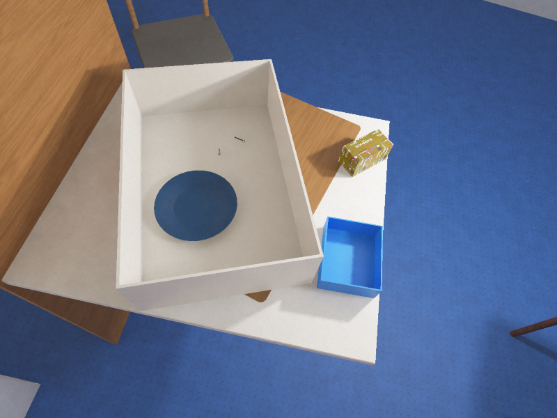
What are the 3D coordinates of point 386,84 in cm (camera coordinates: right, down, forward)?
(74.4, -85.4, 246.9)

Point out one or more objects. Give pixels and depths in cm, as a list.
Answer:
- box (365, 152): 99.1 cm
- bin (351, 258): 91.0 cm
- plate (195, 205): 94.8 cm

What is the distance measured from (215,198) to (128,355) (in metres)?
0.98

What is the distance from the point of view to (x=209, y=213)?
3.082 ft

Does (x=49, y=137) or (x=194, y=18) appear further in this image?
(x=194, y=18)

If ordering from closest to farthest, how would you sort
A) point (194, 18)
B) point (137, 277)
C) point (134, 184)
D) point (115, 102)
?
1. point (137, 277)
2. point (134, 184)
3. point (115, 102)
4. point (194, 18)

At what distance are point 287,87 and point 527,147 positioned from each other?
1.57 m

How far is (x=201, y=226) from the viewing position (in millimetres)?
919

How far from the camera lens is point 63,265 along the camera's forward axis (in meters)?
0.86

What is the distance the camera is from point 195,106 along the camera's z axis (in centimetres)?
109.9

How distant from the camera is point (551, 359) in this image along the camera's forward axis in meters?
1.63

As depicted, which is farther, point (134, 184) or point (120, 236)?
point (134, 184)

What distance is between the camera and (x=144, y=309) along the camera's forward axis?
0.81 meters

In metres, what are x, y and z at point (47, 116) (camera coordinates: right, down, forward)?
(-0.559, -0.223, 0.869)

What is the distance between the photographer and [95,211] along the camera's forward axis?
3.056 feet

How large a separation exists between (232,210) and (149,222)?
0.21 meters

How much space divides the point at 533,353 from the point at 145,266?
1755 mm

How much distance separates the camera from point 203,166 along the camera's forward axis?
101.6 centimetres
